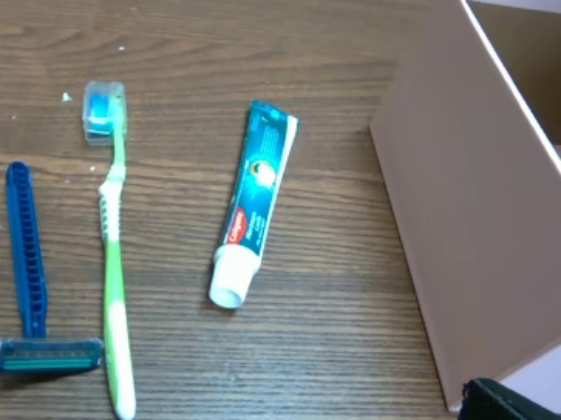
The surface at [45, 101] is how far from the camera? The camera sees the surface at [45, 101] at a depth of 285 millimeters.
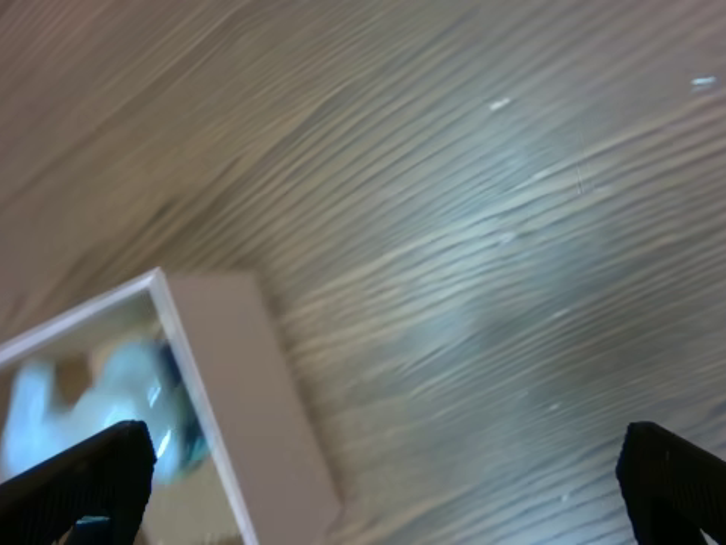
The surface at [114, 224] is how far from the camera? The camera sees the surface at [114, 224] at a depth of 419 millimeters.
